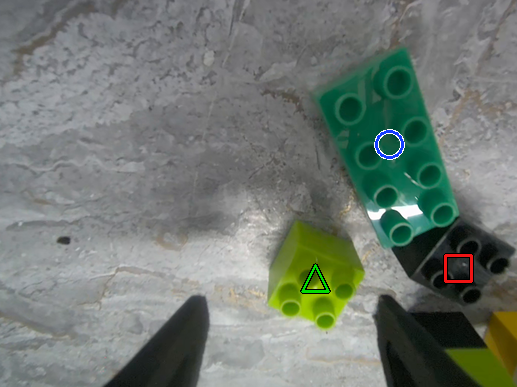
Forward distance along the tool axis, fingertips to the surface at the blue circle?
1.8 centimeters.
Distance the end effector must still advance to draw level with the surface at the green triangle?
0.9 centimeters.
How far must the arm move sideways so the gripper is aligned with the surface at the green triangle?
0.9 centimeters right.
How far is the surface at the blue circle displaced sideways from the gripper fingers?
3.4 centimeters right.
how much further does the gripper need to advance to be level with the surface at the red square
1.3 centimeters.
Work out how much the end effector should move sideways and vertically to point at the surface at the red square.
6.9 centimeters right, then 0.7 centimeters up.
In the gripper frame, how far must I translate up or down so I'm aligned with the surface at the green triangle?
0.6 centimeters up.
